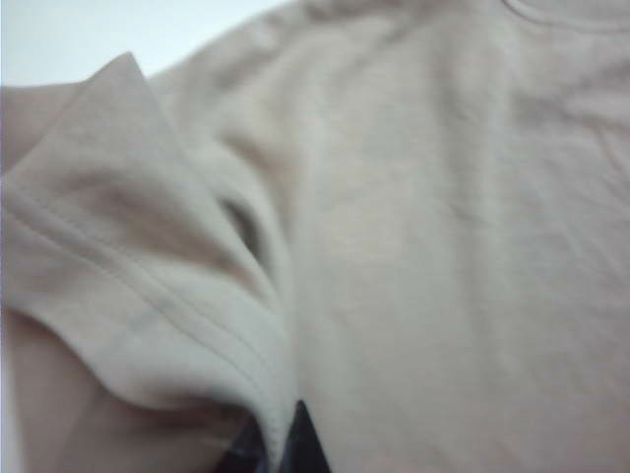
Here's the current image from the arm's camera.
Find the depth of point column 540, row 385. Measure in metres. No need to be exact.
0.18 metres
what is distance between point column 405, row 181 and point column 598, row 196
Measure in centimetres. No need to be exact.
10 centimetres
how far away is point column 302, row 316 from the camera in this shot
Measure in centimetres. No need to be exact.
17 centimetres
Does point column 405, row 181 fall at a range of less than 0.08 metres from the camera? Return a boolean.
false
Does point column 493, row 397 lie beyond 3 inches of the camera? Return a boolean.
true
